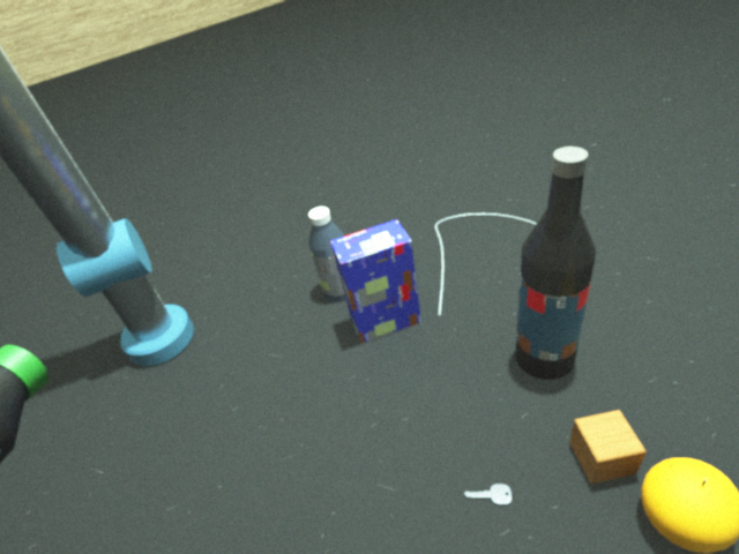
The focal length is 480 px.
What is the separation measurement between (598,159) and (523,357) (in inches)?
22.80

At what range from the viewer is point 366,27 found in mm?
2092

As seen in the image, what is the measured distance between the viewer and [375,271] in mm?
642

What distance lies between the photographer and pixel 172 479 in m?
0.60

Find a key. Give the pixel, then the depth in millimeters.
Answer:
(493, 494), 522 millimeters

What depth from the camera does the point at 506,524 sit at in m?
0.50

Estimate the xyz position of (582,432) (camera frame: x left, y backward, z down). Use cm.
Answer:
(-22.7, -51.1, 16.5)

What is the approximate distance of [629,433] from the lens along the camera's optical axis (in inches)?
19.74

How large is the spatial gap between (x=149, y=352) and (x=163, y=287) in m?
0.20

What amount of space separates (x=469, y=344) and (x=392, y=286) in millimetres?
140

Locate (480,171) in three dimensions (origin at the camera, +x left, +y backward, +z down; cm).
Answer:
(-24.1, -103.5, -22.8)

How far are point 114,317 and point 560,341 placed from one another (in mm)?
744

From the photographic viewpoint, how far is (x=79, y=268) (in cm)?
62.8

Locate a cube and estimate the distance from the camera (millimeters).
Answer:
[606, 447], 494 millimeters

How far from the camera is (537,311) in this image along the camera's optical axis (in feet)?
1.81

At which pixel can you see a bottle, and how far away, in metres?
(555, 275), 0.506 metres

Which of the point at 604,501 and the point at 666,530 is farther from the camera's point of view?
the point at 604,501

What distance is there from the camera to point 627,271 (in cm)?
74.4

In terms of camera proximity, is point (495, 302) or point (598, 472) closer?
point (598, 472)

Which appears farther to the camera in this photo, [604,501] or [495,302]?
[495,302]
